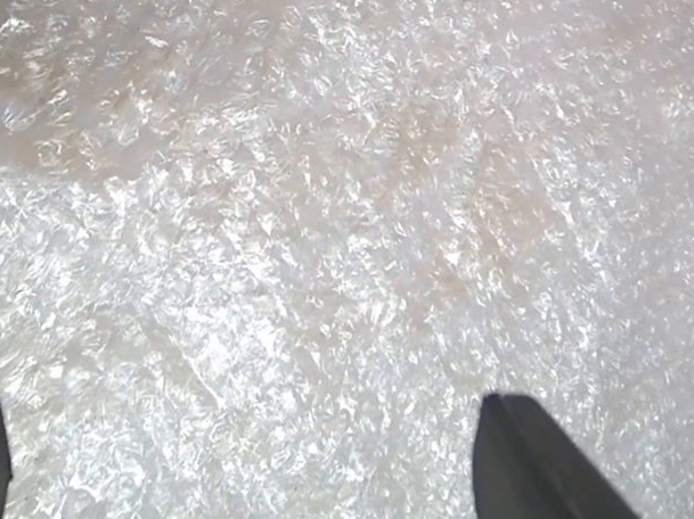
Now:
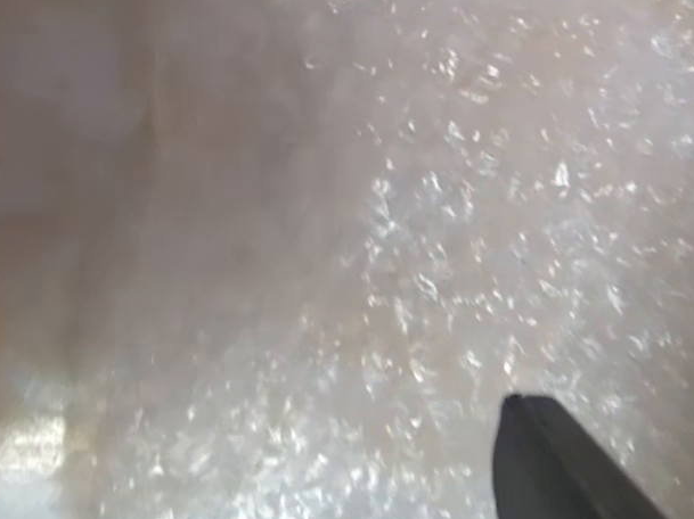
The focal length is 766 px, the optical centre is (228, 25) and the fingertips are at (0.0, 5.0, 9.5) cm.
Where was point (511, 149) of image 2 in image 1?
out of view
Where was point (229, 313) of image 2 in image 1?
out of view
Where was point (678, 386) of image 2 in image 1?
[292, 95]
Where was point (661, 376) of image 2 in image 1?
[275, 89]
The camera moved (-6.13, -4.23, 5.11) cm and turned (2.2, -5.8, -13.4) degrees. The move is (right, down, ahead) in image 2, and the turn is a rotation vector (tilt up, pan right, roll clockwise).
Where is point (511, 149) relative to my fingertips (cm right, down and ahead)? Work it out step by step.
In image 1: out of view, so can't triangulate
Estimated depth: about 14.1 cm
Right of the camera: about 5.2 cm
Down from the camera: about 2.1 cm
Offset = (right, down, depth) - fingertips = (5.2, 2.1, 14.1) - (0.0, 5.0, 9.5) = (5.2, -2.9, 4.6) cm
Between the fingers? no
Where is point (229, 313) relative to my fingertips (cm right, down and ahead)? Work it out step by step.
In image 1: out of view, so can't triangulate
Estimated depth: about 12.2 cm
Right of the camera: about 0.0 cm
Down from the camera: about 4.3 cm
Offset = (right, down, depth) - fingertips = (0.0, 4.3, 12.2) - (0.0, 5.0, 9.5) = (0.0, -0.7, 2.7) cm
Between the fingers? no
